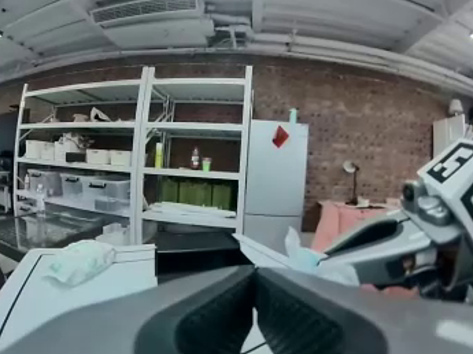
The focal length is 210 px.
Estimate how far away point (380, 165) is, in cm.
246.9
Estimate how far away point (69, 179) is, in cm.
180.5
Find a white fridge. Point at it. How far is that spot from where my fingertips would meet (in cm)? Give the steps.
Where the fingertips would meet: pixel (263, 260), depth ≈ 11.0 cm
White fridge: pixel (276, 155), depth ≈ 185.2 cm
Ahead = object depth − fingertip depth = 185.2 − 11.0 = 174.2 cm
Right of the fingertips ≈ 23.7 cm
Down from the fingertips ≈ -14.2 cm
Straight-line distance = √(ahead² + right² + down²) = √(174.2² + 23.7² + (-14.2)²) = 176.4 cm
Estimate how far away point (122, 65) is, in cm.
253.9
